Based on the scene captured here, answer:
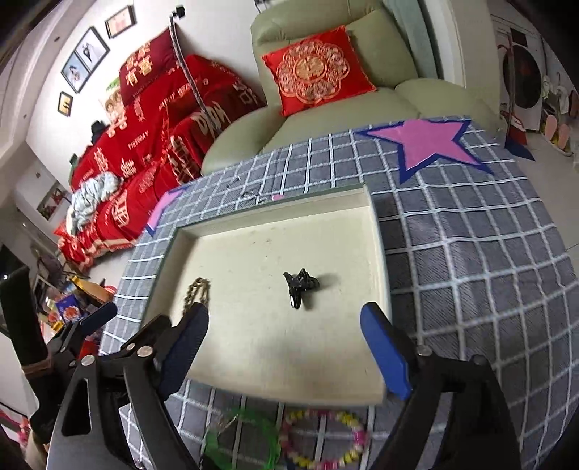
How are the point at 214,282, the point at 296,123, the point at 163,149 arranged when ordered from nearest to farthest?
1. the point at 214,282
2. the point at 296,123
3. the point at 163,149

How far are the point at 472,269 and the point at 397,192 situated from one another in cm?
13.2

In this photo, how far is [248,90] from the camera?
4.011 ft

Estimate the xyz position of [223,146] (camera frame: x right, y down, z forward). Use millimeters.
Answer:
(-211, -355, 707)

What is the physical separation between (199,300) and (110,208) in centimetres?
158.0

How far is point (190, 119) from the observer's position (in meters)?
0.791

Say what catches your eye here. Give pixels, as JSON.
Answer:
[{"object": "multicoloured bead bracelet", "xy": [326, 438]}, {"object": "green hoop", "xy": [250, 438]}]

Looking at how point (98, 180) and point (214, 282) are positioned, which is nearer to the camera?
point (214, 282)

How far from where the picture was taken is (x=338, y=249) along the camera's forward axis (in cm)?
23.2

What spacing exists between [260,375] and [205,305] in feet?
0.383

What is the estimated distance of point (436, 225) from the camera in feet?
0.643

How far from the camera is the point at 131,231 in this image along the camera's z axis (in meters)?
1.295

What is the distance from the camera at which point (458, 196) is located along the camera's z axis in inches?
7.96

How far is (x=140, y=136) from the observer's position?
1.345m

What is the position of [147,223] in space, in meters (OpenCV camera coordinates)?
(-0.345, -0.059, 0.490)

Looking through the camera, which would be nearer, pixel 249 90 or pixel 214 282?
pixel 214 282

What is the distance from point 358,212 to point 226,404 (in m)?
0.256

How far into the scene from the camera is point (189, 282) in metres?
0.296
